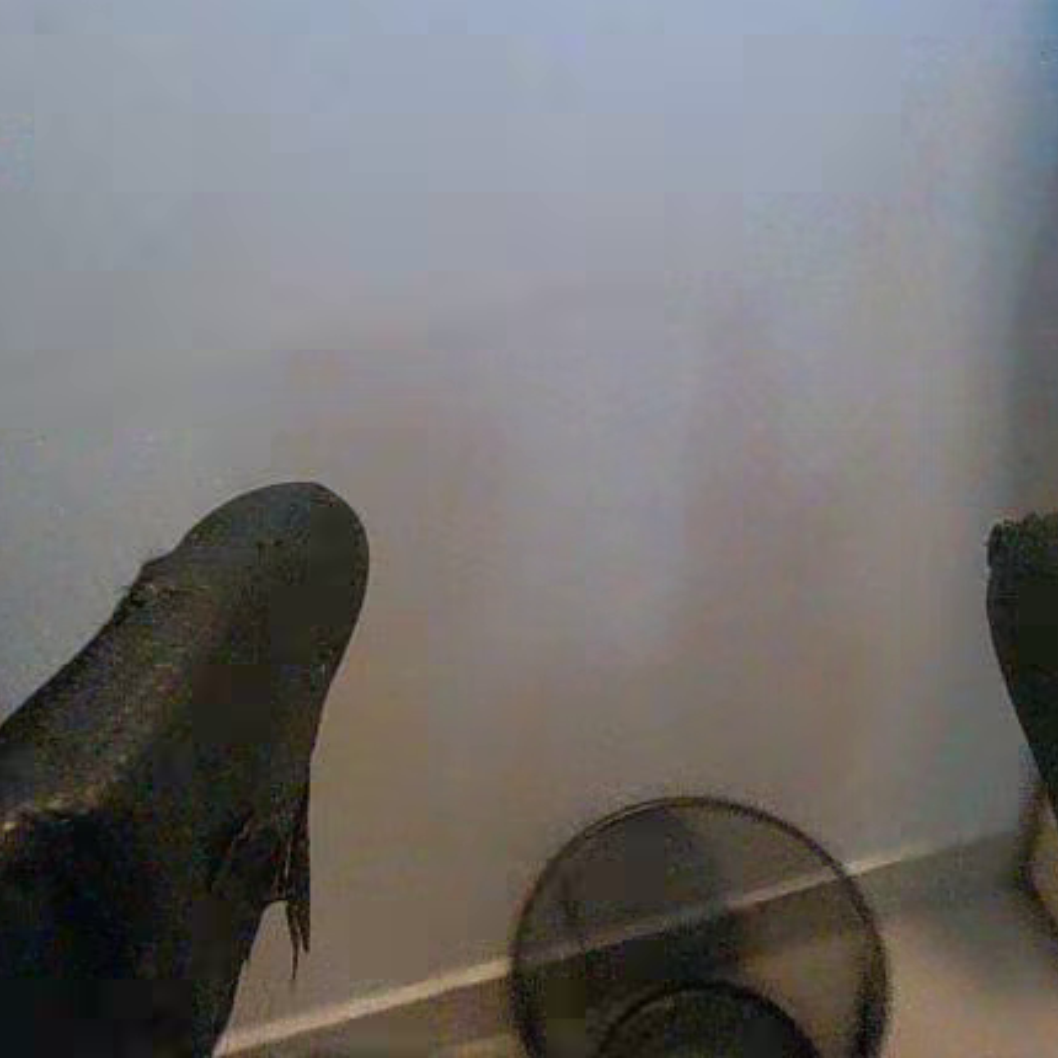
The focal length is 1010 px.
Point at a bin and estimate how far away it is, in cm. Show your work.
Pixel: (702, 960)
Edges: (515, 926), (877, 926)
Span in pixels = 877 - 515 = 362 px
Real span ≈ 28.3 cm
Distance from the camera = focal length × real span / span in pixels = 1010 × 28.3 / 362 = 79.0 cm
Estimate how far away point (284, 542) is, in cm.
8.7
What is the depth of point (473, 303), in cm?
55.2
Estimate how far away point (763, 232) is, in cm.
56.4
